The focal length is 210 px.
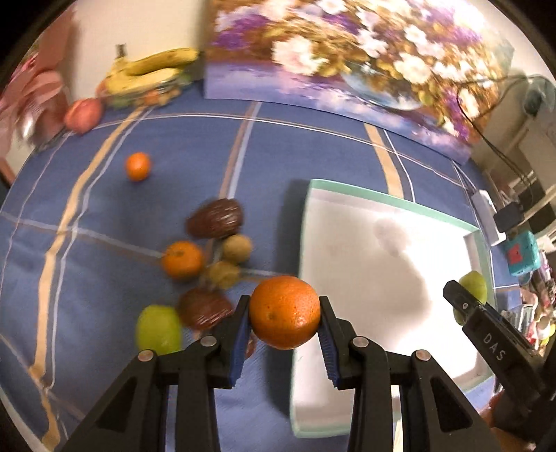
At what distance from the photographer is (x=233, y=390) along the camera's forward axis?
143 millimetres

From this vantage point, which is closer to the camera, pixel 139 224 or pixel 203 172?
pixel 139 224

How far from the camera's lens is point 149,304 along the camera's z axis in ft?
0.526

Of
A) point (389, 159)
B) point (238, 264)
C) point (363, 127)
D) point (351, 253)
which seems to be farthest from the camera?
point (363, 127)

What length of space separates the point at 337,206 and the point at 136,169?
0.774ft

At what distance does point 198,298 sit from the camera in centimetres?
14.9

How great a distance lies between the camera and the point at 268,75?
0.881ft

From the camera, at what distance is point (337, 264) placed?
0.659 ft

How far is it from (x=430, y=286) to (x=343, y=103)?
31.7 cm

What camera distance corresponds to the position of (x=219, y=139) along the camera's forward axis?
0.816ft

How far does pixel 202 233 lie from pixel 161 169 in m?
0.116

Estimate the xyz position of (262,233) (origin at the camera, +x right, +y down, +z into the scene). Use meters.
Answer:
(-0.017, -0.010, 0.205)

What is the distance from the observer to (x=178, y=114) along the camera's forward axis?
0.885 ft

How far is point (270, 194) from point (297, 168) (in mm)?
52

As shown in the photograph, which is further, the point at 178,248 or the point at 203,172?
the point at 203,172

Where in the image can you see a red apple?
(83,115)

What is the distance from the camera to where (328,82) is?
27.3 cm

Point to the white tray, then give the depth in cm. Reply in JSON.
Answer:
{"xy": [365, 243], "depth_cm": 21.5}

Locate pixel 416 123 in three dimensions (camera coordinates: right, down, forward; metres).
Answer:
(0.263, -0.233, 0.302)
